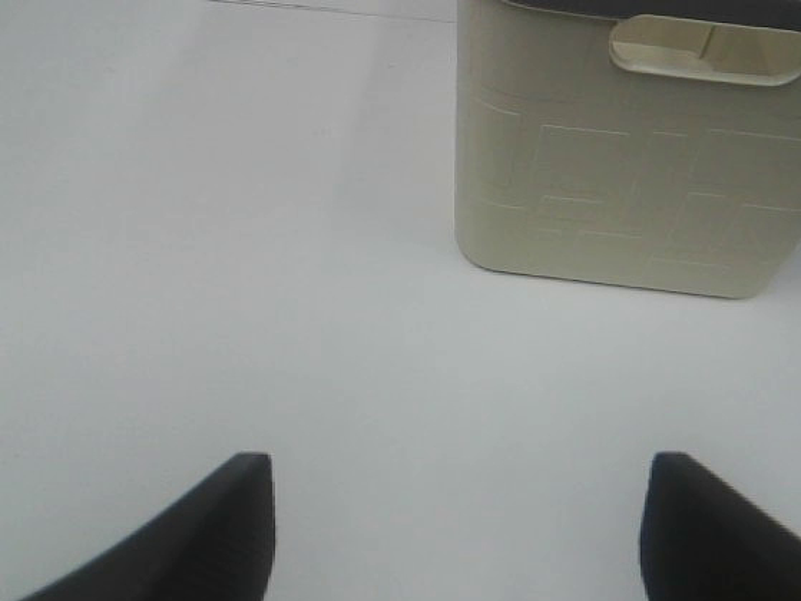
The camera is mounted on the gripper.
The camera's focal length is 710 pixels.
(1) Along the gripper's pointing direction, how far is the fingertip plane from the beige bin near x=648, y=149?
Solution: 10.8 inches.
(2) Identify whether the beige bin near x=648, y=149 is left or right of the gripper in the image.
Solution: Right.
